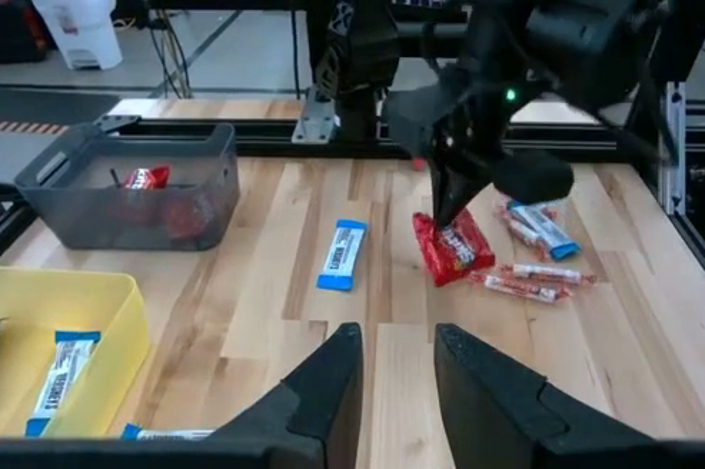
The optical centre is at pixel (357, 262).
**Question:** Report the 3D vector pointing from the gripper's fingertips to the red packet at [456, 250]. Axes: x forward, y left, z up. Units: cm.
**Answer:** [32.7, -8.4, 2.9]

